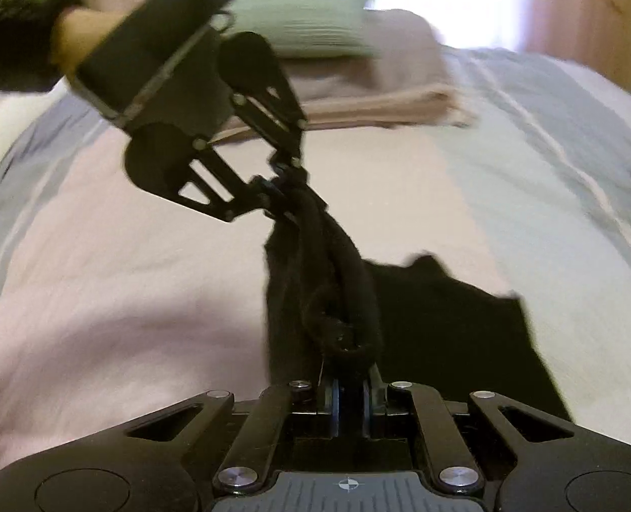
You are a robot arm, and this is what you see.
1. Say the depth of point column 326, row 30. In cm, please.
66.3
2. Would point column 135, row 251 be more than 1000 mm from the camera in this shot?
no
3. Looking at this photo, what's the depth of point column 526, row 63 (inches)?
37.3
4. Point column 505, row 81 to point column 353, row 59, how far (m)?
0.466
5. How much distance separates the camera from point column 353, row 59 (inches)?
26.8
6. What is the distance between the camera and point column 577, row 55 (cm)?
138.0
